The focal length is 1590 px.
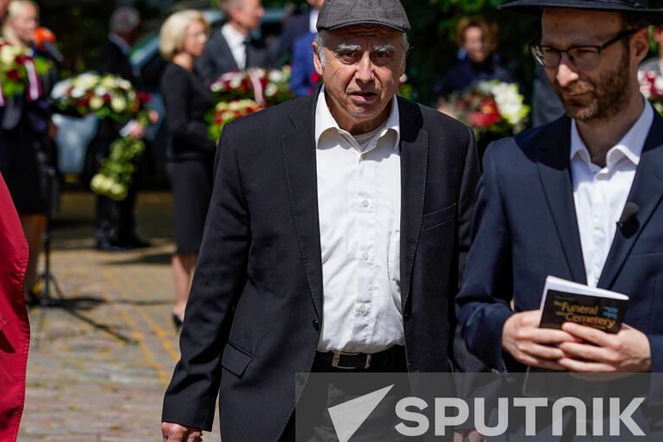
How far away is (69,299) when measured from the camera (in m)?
12.4

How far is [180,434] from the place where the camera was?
166 inches

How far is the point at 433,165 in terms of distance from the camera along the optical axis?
169 inches

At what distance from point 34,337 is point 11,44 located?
200 centimetres

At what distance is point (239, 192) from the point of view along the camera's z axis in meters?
4.27

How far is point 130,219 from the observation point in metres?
15.9

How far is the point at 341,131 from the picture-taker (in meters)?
4.28

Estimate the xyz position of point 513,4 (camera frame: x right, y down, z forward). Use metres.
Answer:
(0.41, -0.49, 3.62)

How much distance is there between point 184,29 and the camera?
10635mm

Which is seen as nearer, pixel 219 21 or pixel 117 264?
pixel 117 264

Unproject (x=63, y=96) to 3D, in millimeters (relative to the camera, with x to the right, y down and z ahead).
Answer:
(-1929, -896, 11358)

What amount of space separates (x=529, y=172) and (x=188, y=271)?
292 inches

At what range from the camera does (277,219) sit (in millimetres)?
4198

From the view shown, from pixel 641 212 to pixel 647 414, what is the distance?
16.9 inches

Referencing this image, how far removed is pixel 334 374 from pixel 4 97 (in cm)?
686

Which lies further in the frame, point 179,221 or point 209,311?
point 179,221

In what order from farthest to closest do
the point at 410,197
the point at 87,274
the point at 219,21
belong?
the point at 219,21
the point at 87,274
the point at 410,197

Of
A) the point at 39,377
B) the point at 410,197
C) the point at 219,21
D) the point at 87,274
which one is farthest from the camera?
the point at 219,21

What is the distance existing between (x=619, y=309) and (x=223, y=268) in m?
1.34

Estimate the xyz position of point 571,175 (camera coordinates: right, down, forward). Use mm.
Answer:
(529, -101, 3534)

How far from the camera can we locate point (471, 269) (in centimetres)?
366

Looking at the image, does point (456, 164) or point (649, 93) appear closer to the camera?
point (456, 164)

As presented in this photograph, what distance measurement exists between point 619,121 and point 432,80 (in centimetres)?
1235
